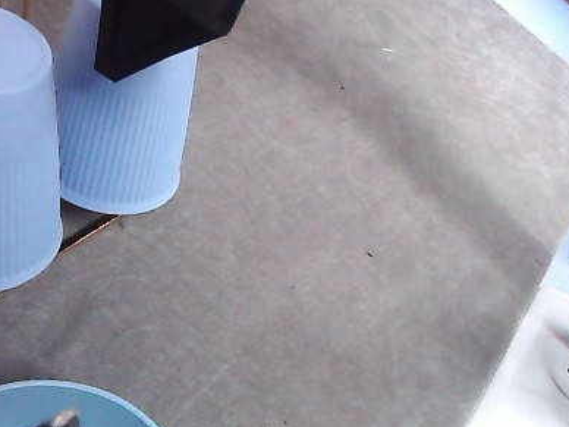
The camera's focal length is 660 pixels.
Which is closest to the camera between the bare table at pixel (x=380, y=239) and the cup at pixel (x=120, y=122)?
the cup

Which would the camera see as farther away: pixel (x=530, y=272) or pixel (x=277, y=370)?
pixel (x=530, y=272)

20 centimeters — is pixel (x=192, y=388) closer than that to the camera?
no

